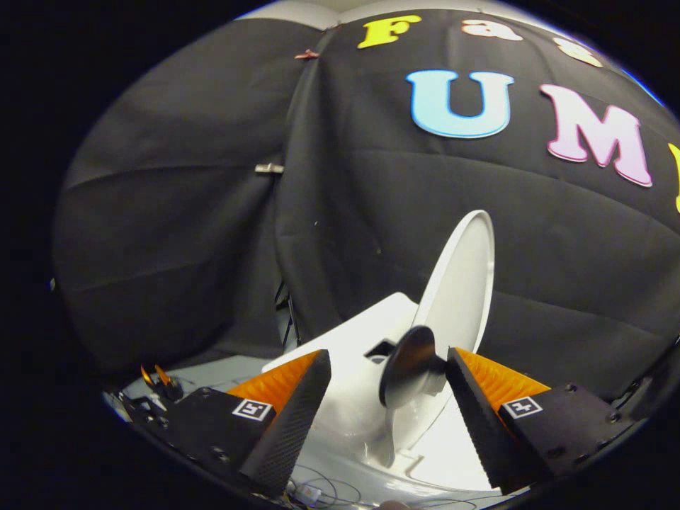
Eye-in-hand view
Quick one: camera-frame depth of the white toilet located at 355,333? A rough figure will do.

14 in

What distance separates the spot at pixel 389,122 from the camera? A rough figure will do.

25 in

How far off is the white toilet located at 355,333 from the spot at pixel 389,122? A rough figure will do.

28 in

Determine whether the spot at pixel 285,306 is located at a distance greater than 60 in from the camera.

no

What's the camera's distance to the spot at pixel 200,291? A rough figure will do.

31 in

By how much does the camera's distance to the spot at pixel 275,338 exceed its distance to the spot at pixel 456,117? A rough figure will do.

19 in

